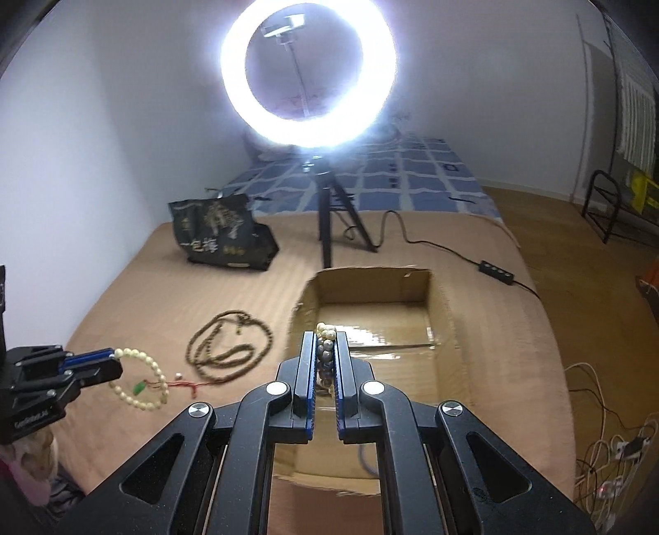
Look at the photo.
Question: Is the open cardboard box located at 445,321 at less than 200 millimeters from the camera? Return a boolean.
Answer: False

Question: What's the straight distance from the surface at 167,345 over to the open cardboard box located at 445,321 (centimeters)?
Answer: 41.0 centimeters

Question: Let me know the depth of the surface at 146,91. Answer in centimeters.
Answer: 49.5 centimeters

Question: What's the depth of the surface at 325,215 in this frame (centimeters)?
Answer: 38.5 centimeters

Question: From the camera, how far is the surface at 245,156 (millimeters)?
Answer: 1110 millimeters

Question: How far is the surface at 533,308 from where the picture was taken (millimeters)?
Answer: 299 millimeters

